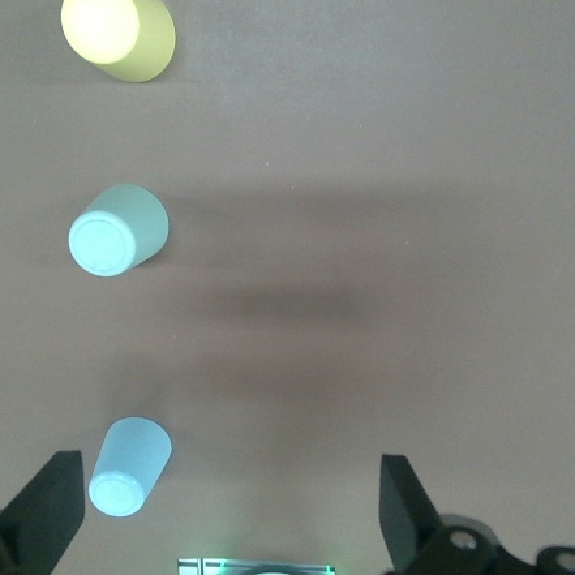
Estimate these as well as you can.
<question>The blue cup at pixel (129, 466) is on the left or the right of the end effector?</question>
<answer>left</answer>
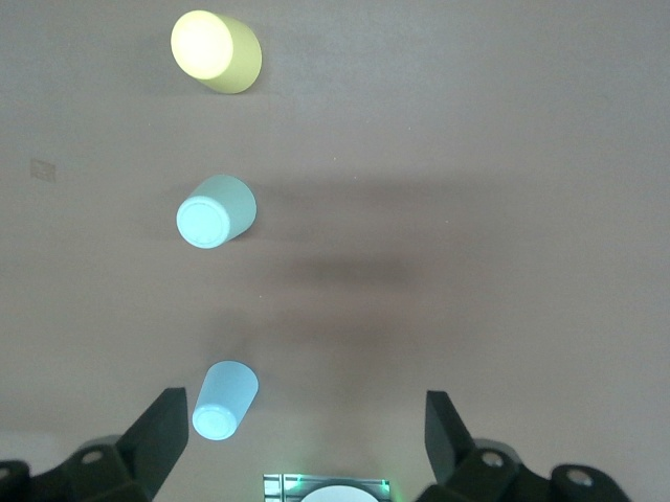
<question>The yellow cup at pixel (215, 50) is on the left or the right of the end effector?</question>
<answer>left</answer>
